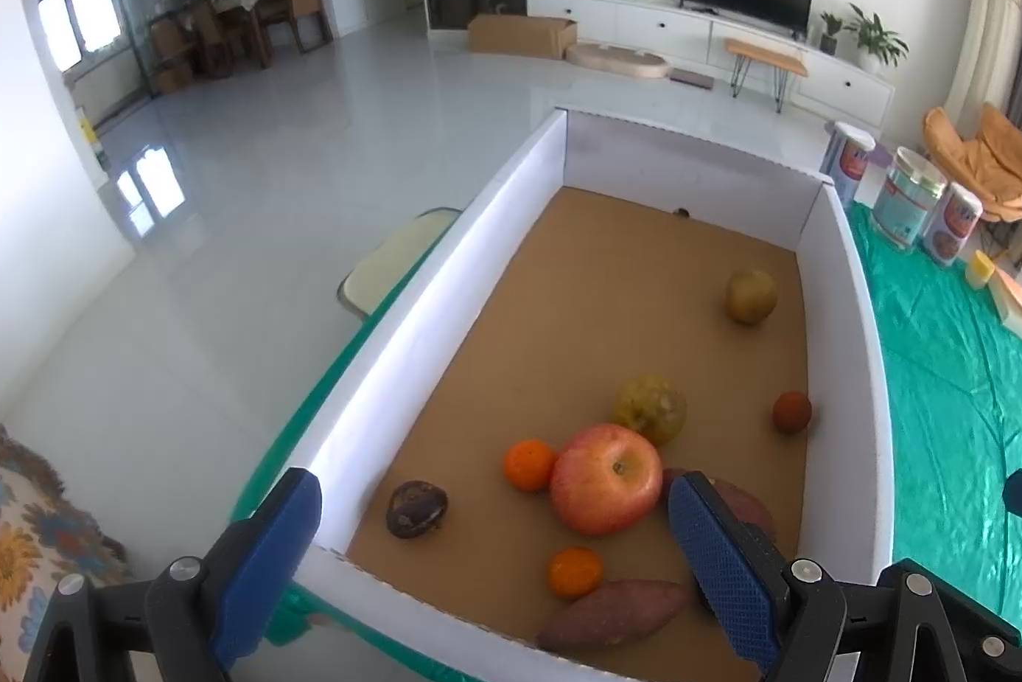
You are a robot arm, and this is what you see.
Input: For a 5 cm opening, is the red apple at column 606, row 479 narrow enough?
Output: No
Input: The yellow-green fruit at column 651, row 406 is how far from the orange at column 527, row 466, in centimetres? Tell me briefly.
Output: Somewhere around 8.5 cm.
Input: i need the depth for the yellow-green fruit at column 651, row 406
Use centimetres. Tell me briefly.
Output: Estimated at 26.9 cm.
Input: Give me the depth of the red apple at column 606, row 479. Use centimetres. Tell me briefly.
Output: That's 23.4 cm.
